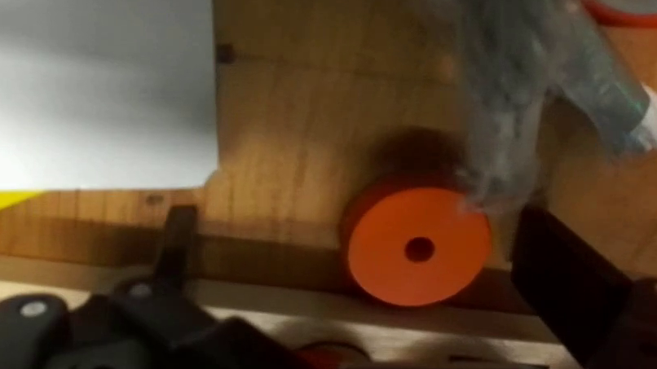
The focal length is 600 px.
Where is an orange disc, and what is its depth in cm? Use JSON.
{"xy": [388, 264], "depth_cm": 14.7}
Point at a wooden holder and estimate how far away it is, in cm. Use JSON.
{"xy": [278, 309], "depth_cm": 15.4}
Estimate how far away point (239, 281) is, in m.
0.16
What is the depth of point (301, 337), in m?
0.15
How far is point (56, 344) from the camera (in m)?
0.10
